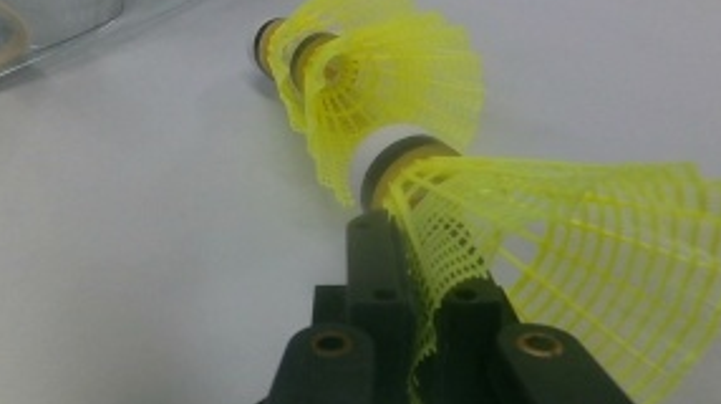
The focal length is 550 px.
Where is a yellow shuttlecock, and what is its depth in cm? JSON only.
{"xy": [366, 77], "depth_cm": 21.1}
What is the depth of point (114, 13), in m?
0.30
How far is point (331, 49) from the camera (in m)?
0.18
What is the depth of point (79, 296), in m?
0.18
